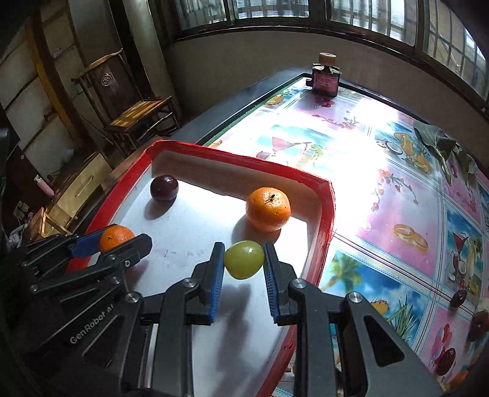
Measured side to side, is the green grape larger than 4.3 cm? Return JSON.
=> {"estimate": false}
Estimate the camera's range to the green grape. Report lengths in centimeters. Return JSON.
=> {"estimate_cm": 10.9}
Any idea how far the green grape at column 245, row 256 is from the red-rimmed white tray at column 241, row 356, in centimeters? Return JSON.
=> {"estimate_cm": 8.2}
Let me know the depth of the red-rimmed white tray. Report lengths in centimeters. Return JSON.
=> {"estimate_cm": 10.5}
